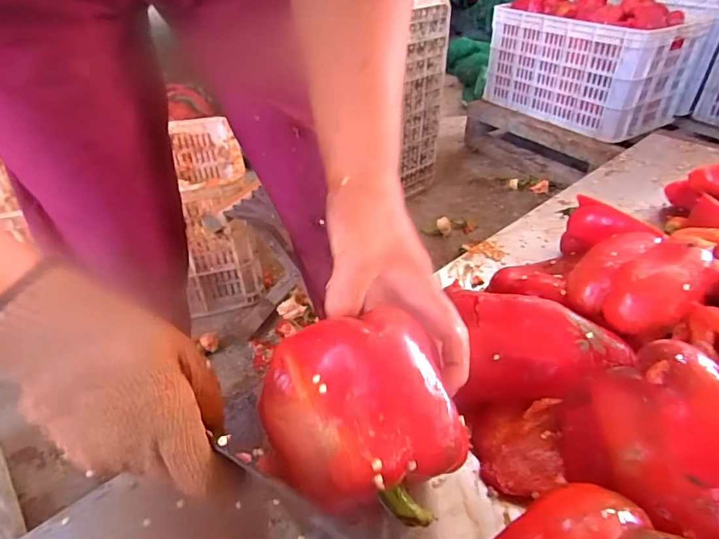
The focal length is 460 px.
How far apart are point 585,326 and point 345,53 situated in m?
0.246

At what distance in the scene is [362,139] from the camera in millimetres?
296

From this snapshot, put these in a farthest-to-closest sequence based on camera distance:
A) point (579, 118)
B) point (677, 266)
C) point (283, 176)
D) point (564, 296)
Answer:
point (579, 118)
point (283, 176)
point (564, 296)
point (677, 266)

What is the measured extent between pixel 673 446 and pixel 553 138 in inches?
54.39

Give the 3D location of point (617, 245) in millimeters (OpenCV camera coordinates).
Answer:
(218, -20, 387)

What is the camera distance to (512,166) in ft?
5.192

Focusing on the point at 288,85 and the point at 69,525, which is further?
the point at 288,85

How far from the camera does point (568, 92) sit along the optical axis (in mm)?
1397

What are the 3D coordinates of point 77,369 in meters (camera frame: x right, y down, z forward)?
(-0.133, 0.048, 0.219)

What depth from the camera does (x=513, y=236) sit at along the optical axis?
546 millimetres

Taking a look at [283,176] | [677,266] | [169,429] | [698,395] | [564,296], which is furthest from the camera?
[283,176]

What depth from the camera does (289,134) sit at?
0.422m

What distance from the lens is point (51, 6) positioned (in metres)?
0.336

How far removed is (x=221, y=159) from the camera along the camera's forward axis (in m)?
1.187

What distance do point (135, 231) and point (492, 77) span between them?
1.479 m

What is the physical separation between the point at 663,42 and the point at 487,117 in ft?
1.777

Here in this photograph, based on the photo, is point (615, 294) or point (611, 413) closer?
point (611, 413)

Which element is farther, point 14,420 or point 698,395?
point 14,420

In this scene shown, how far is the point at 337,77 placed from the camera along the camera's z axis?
30.0cm

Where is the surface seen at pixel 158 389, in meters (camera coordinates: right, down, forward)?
(-0.097, 0.058, 0.223)

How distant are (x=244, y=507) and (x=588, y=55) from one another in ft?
4.811

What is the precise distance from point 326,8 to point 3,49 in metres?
0.238

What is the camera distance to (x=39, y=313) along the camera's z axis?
0.220 m
